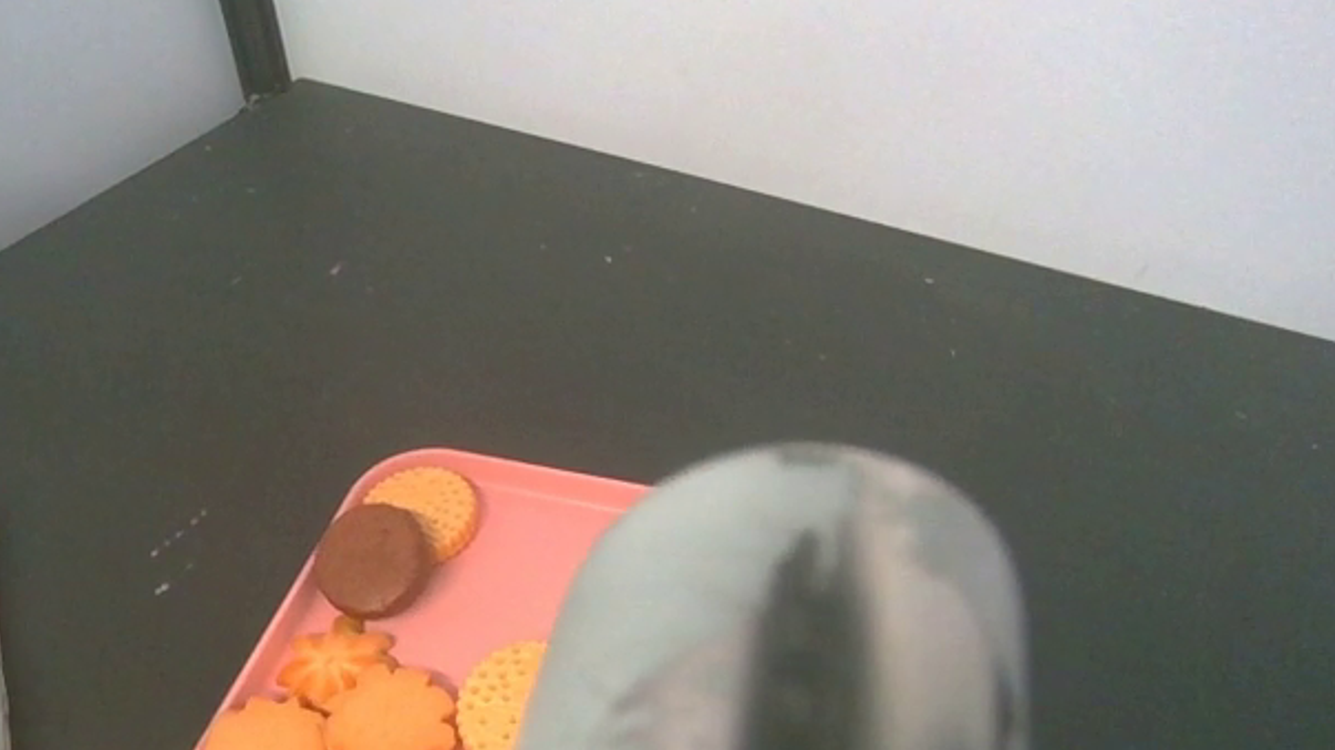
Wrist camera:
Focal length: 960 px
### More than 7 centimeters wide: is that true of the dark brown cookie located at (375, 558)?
no

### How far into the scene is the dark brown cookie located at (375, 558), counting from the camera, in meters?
0.36 meters

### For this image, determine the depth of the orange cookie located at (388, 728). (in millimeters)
319 millimeters

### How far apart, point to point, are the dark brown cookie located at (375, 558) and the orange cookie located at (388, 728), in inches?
3 inches

